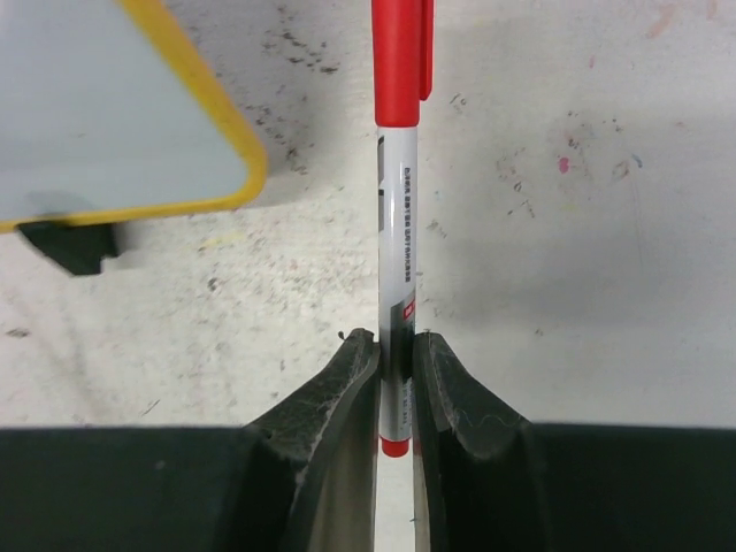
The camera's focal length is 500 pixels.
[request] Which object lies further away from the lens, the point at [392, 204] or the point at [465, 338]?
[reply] The point at [465, 338].
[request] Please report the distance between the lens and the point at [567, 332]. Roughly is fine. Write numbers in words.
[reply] Nineteen centimetres.
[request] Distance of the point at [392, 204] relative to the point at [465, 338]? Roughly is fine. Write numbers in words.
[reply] Nine centimetres.
